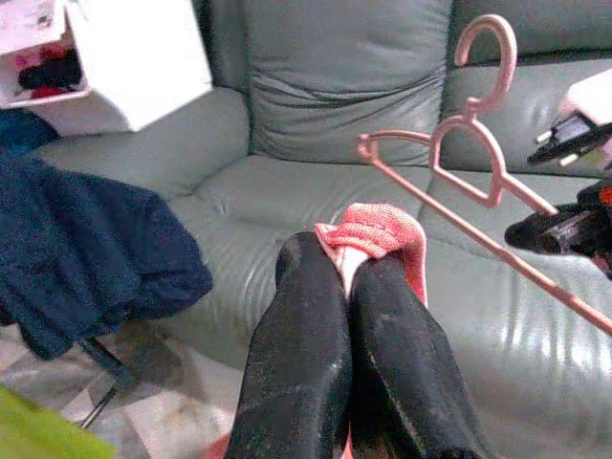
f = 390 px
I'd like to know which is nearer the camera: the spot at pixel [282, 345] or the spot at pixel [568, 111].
The spot at pixel [282, 345].
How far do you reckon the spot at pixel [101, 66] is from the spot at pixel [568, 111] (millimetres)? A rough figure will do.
Roughly 867 mm.
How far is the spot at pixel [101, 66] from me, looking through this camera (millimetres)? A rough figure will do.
Roughly 806 mm.
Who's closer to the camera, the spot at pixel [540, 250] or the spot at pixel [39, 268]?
The spot at pixel [540, 250].
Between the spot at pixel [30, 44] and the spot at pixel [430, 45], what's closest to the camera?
The spot at pixel [30, 44].
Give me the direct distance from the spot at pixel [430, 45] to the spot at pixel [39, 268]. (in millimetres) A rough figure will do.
Roughly 879 mm.
